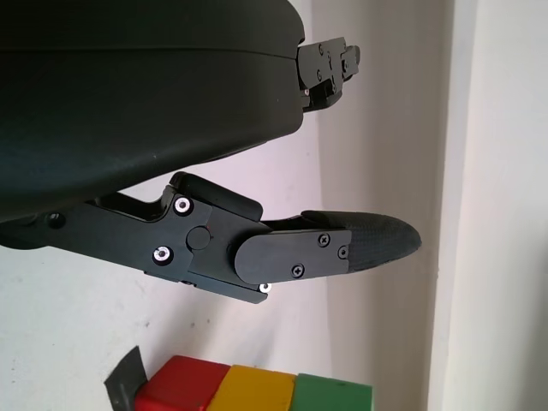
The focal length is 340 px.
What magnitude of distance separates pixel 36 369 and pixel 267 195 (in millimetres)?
259

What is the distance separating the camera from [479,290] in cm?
49.2

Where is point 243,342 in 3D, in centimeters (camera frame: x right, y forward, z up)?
(-3.1, 35.1, -14.7)

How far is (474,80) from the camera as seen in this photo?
40.4 centimetres

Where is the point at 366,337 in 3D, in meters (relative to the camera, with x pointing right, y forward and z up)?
(0.171, 0.612, -0.247)

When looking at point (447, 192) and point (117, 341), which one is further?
point (447, 192)

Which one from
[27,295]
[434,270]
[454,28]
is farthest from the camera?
[434,270]

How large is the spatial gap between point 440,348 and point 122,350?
1.629 ft

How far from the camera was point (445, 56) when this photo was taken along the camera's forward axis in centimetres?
40.6

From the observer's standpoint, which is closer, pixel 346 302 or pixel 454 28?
pixel 454 28

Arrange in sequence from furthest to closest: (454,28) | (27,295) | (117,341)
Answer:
(454,28) → (117,341) → (27,295)

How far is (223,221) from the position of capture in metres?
0.085

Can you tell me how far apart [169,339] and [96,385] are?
0.061m

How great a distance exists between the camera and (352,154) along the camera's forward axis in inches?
20.03

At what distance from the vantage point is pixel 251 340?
36.8 centimetres

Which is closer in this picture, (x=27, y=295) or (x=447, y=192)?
(x=27, y=295)

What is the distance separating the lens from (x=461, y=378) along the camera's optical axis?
55.0cm

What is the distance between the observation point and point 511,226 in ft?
1.479

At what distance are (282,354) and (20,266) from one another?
1.279 ft

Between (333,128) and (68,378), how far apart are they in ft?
1.447

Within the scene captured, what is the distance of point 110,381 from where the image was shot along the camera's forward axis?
0.188m

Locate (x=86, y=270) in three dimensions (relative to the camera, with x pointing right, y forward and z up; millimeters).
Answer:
(-97, 173, -35)
